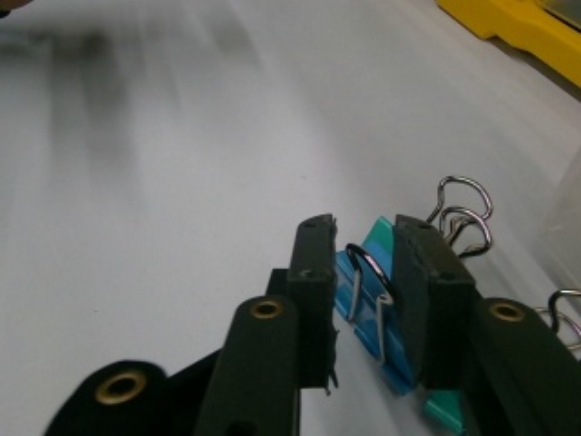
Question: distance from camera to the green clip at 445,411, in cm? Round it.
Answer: 9 centimeters

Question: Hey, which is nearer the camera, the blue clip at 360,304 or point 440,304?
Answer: point 440,304

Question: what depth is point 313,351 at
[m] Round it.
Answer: 0.07 meters

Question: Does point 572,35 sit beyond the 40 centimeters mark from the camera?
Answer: no

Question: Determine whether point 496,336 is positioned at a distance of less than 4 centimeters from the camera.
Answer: no

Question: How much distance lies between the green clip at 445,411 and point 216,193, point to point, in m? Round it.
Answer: 0.13 meters

